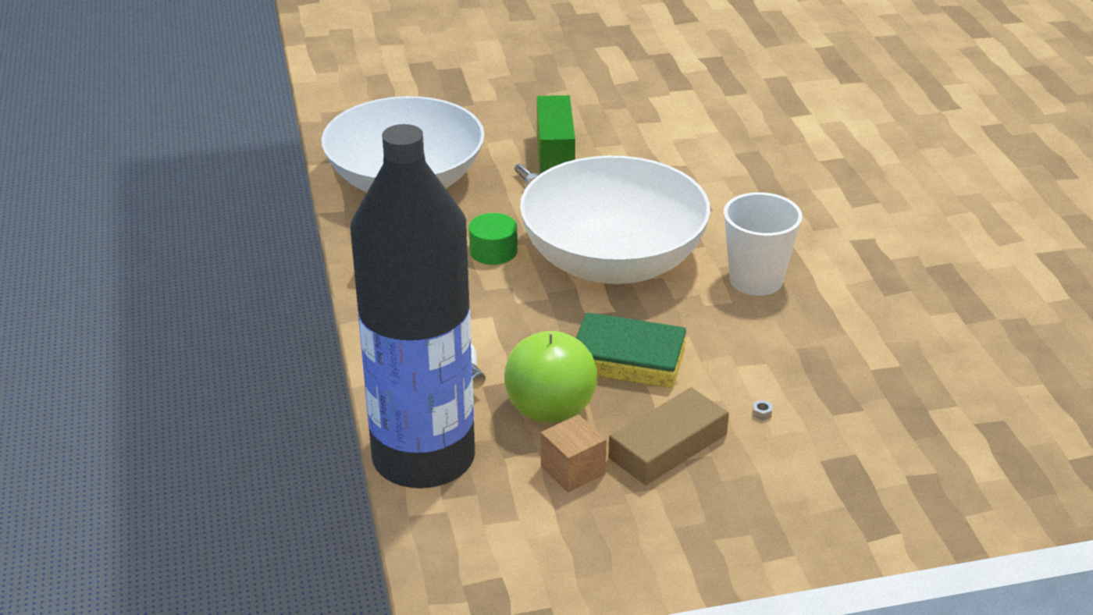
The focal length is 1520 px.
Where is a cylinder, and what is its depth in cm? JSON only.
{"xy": [493, 238], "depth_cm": 149.6}
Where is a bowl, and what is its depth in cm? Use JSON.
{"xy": [614, 218], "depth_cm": 156.4}
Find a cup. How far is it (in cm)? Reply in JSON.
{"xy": [757, 251], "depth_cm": 143.2}
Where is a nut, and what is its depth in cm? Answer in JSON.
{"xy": [762, 410], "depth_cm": 133.6}
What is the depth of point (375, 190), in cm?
112.1
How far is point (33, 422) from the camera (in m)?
2.380
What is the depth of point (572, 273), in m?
1.455
